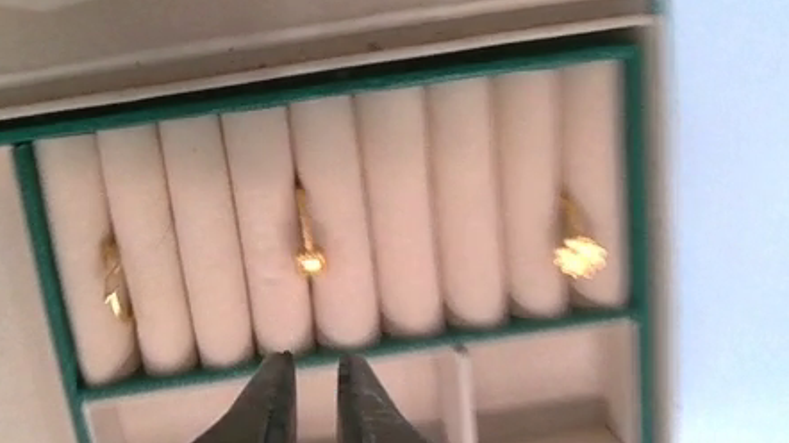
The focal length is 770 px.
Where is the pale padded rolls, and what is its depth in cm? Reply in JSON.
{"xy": [190, 242], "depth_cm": 18.8}
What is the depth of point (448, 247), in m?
0.192
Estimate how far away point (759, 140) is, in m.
0.242
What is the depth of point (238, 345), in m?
0.196
